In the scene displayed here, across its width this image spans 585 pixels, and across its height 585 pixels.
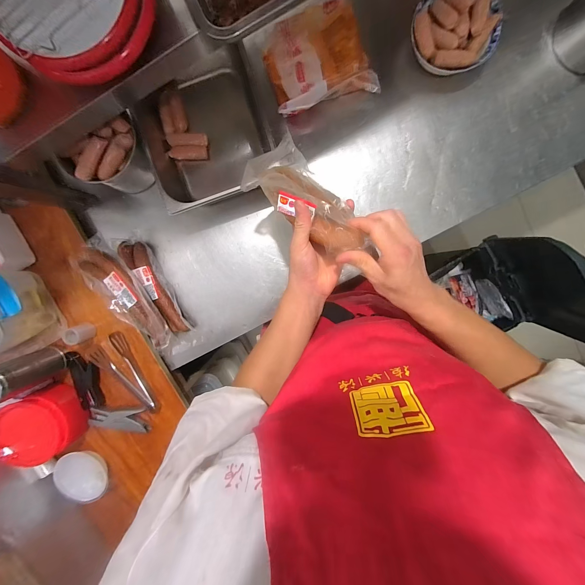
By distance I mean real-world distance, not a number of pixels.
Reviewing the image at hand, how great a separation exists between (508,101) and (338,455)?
0.816m

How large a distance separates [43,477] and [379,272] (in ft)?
3.058

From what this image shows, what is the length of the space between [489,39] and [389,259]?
0.591 meters

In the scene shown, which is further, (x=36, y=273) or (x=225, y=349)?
(x=225, y=349)

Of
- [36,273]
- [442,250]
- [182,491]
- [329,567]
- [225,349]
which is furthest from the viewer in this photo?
[442,250]

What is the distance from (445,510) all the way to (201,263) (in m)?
0.616

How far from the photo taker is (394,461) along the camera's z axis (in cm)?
17.8

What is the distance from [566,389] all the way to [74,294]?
35.31 inches

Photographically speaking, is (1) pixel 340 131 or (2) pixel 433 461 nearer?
(2) pixel 433 461

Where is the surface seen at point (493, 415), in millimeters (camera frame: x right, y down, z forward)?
(165, 101, 204)

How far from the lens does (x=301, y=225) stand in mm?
339

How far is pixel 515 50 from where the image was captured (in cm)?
56.3

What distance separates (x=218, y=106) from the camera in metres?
0.612

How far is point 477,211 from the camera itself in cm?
60.1

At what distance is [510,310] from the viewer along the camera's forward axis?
101.2 centimetres

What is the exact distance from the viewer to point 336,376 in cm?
29.4

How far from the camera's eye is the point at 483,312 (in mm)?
1079

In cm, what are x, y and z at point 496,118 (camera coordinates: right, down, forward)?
(47.3, -40.3, 57.6)

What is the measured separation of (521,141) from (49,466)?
139.5 cm

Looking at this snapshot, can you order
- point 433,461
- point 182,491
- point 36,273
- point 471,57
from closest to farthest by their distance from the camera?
point 433,461
point 182,491
point 471,57
point 36,273

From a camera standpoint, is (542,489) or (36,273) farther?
(36,273)

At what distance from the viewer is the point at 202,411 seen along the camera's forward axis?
11.89 inches

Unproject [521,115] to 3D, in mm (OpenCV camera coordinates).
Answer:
(528, -408, 573)
